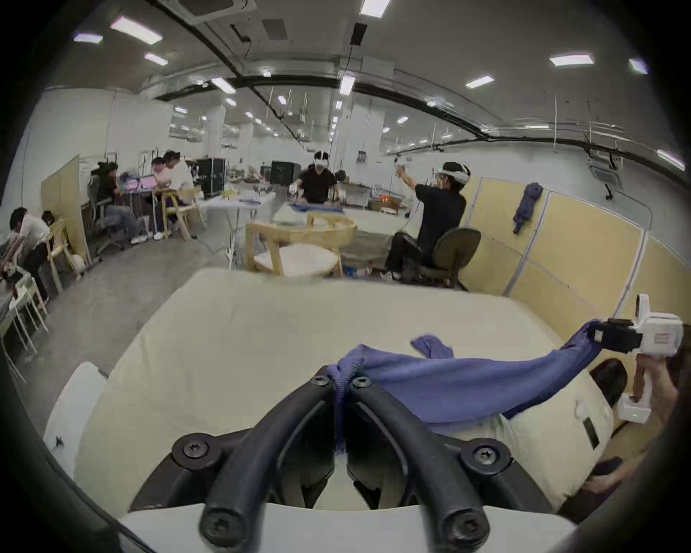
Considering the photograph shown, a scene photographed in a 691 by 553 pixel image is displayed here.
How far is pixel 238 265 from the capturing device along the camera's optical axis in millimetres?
1866

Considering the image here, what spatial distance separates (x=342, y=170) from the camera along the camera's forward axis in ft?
16.715

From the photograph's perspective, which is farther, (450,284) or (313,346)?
(450,284)

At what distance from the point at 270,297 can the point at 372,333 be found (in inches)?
15.77

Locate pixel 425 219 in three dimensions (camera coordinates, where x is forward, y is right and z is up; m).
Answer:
(1.498, 0.631, 0.459)

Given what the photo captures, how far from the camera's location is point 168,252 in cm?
184.4

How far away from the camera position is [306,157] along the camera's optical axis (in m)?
6.950

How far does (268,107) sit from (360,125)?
12.459ft

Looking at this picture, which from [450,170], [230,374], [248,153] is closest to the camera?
[230,374]

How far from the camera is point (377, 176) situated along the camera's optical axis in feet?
19.665

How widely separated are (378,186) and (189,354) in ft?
22.058

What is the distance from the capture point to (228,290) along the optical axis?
0.730 m

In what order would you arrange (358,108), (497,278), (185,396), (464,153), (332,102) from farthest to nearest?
(464,153)
(332,102)
(358,108)
(497,278)
(185,396)

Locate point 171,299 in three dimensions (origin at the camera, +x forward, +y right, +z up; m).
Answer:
(0.595, -0.663, -0.083)

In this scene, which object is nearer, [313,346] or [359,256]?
[313,346]

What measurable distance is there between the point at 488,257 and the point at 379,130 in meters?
5.498

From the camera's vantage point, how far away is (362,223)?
2070 millimetres

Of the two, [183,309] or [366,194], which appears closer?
[183,309]

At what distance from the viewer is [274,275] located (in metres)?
0.897

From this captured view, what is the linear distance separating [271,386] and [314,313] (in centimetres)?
32.4

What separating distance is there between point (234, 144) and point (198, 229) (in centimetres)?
578.0

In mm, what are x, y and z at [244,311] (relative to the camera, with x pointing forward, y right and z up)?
(645, -350, -116)

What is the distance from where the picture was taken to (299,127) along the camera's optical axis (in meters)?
6.238
